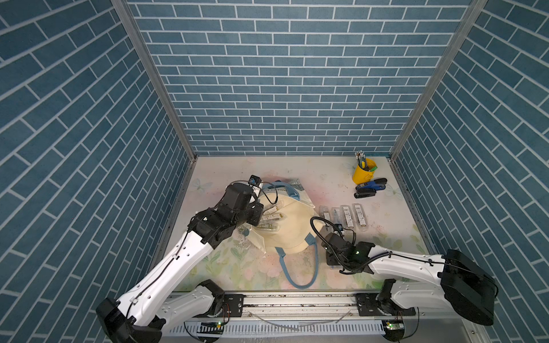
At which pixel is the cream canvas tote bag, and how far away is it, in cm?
(300, 228), 92.3 cm
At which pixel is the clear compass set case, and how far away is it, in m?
(324, 211), 0.993 m
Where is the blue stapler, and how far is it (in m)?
(380, 183), 1.076 m
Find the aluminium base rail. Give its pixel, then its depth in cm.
(190, 318), 72.3 cm
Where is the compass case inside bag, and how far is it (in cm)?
(265, 217), 93.3 cm
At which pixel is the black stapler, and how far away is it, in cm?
(361, 192), 103.5 cm
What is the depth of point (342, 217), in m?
0.979
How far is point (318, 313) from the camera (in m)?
0.745
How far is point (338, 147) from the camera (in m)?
1.238
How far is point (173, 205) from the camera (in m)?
1.082
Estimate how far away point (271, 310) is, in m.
0.746
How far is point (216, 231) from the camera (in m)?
0.473
